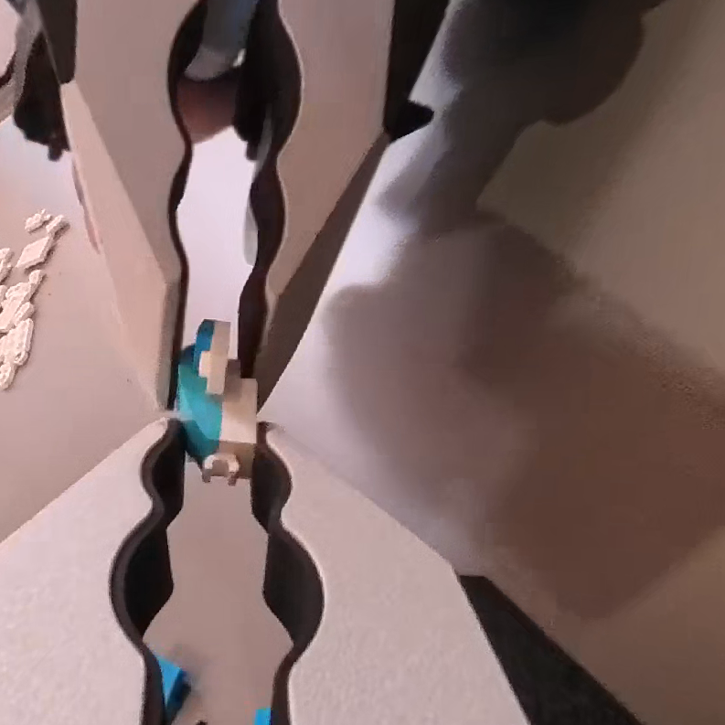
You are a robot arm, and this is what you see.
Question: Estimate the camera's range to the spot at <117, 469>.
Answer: around 10.9 centimetres

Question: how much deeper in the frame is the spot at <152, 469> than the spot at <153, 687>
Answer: around 4.1 centimetres

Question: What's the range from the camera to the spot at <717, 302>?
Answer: around 18.3 centimetres

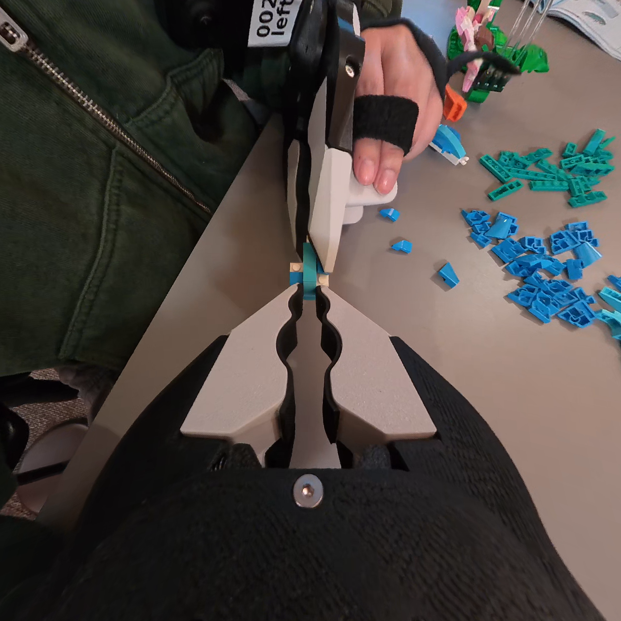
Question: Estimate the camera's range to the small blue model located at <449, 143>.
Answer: around 23.3 centimetres

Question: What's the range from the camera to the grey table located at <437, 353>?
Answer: around 18.4 centimetres

